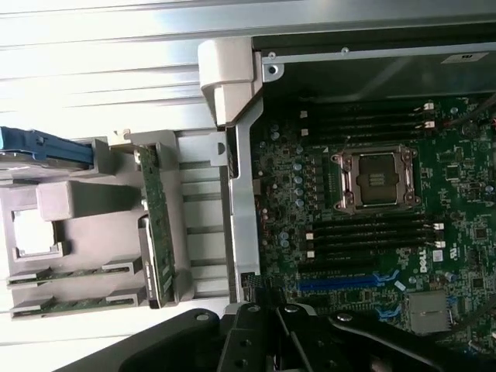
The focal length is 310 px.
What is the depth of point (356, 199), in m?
0.348
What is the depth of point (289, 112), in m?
0.348
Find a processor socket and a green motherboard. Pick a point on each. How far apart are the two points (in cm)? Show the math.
Processor socket: pixel (376, 173), depth ~ 35.1 cm
Green motherboard: pixel (374, 191), depth ~ 35.1 cm
Difference across the image ~ 2.1 cm
Depth difference = 35.1 - 35.1 = 0.0 cm
Distance = sqrt(difference across the image**2 + depth difference**2) = sqrt(2.1**2 + 0.0**2) = 2.1 cm
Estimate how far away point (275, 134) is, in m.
0.346
